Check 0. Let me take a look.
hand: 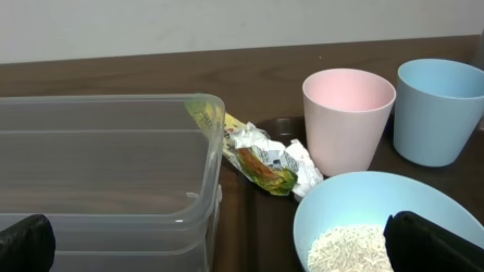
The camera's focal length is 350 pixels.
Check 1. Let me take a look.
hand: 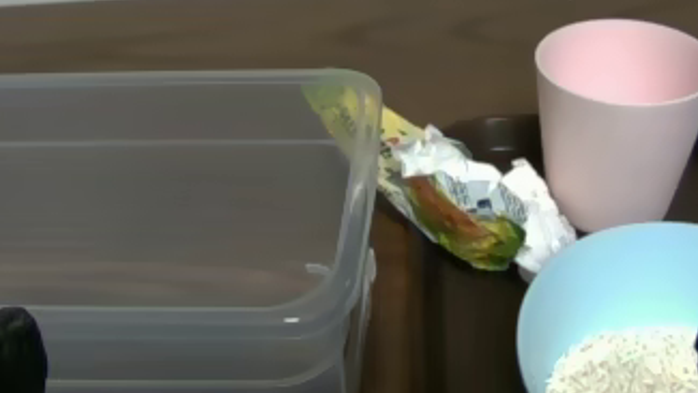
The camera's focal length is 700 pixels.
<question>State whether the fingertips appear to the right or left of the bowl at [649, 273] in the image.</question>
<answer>left</answer>
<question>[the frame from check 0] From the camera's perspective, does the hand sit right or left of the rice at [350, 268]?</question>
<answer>left</answer>
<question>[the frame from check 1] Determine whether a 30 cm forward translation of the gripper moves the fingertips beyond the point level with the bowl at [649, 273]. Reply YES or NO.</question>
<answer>YES</answer>
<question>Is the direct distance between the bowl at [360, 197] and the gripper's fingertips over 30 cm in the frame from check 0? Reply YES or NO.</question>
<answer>NO</answer>
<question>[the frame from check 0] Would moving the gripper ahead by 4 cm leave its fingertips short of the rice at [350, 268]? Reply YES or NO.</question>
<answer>YES</answer>
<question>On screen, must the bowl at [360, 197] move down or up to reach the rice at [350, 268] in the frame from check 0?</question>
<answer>down</answer>
